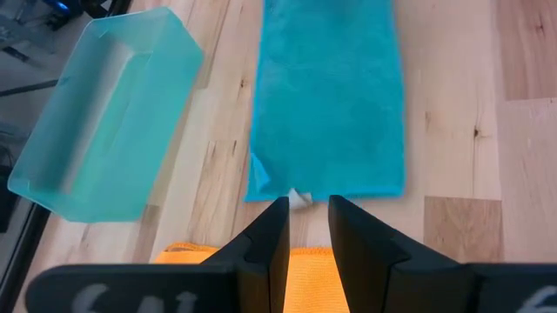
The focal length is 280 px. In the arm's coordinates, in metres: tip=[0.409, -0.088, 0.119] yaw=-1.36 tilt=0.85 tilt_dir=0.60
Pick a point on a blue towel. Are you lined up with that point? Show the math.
Blue towel: pixel (327, 139)
Going straight down, the gripper lands at: (362, 247)
Error right in the picture ≈ -0.020 m
Error up in the picture ≈ 0.095 m
Picture right, in the arm's axes = (cos(yaw), sin(yaw)) = (cos(-1.36), sin(-1.36)) = (0.209, -0.978)
Picture up, in the arm's axes = (-sin(yaw), cos(yaw)) = (0.978, 0.209)
Move = error right × picture right + error up × picture up = -0.020 × (0.209, -0.978) + 0.095 × (0.978, 0.209) = (0.089, 0.039) m
Target = tip + move = (0.409, -0.088) + (0.089, 0.039) = (0.498, -0.049) m
Distance to move = √(0.089² + 0.039²) = 0.097 m
Lined up (within 0.02 m)? 0.097 ≥ 0.02, so no
